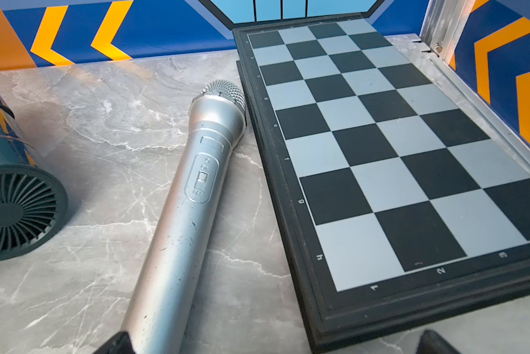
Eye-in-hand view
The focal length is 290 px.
Turn this picture through a half turn: is the microphone then on the left or right of it?
A. right
B. left
A.
As seen from the camera, a string stretched from the microphone to the gripper would run in which direction, left or right?
A. right
B. left
A.
If I poke the chessboard located at 396,164 on its right side, will it slide toward the centre of the photo?
A. yes
B. no
A.
